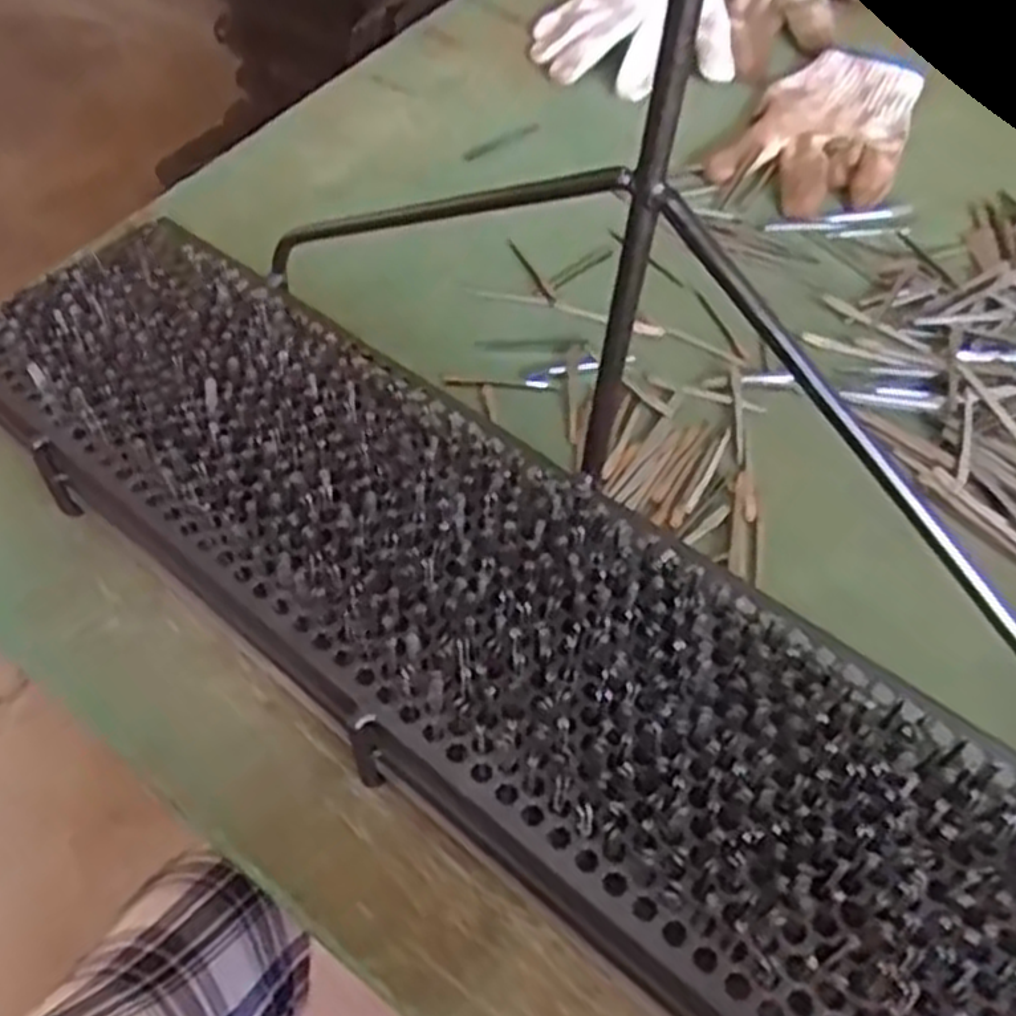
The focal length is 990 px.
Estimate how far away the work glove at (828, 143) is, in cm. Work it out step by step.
Opposite edges: (718, 148), (881, 201)
Physical size ≈ 11.9 cm
Size in pixels = √((881 - 718)² + (201 - 148)²) = 171 px
Distance = focal length × physical size / size in pixels = 990 × 11.9 / 171 = 68.9 cm
